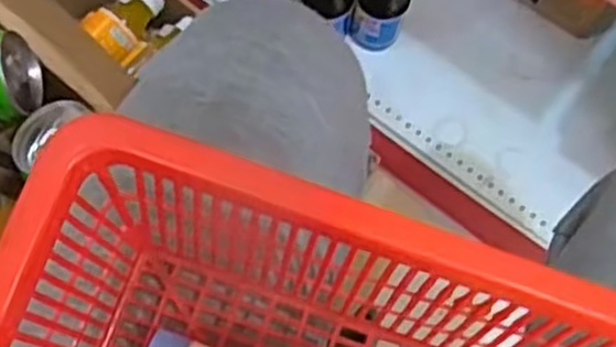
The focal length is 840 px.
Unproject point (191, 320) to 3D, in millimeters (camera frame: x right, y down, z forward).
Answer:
(-45, 56, 321)

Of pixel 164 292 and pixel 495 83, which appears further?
pixel 495 83

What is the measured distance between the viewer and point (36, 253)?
0.823 feet

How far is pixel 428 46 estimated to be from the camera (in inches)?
33.98

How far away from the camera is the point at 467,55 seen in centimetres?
86.4

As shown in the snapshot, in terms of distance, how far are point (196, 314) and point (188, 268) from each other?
0.02m

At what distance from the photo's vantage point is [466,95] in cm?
85.3

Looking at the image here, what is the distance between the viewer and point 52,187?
249 millimetres

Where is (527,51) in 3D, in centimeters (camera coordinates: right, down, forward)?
(22.7, -12.6, 86.7)

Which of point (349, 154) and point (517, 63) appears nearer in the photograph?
point (349, 154)

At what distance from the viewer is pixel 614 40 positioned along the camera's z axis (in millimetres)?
864

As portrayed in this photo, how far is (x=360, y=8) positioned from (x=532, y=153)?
0.727 feet

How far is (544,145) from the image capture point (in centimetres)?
83.0

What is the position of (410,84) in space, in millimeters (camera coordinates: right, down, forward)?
(104, -90, 849)

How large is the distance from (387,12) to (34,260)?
587 millimetres

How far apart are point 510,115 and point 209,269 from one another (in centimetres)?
57.8

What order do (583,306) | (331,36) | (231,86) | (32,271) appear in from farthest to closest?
(331,36), (231,86), (583,306), (32,271)

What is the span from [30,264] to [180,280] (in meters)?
0.09

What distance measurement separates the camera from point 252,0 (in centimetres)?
40.2

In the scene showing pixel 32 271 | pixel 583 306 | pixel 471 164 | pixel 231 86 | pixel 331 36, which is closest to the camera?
pixel 32 271

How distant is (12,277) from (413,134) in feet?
2.04

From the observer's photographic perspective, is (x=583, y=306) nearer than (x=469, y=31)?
Yes

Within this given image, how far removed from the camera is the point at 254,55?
14.47 inches
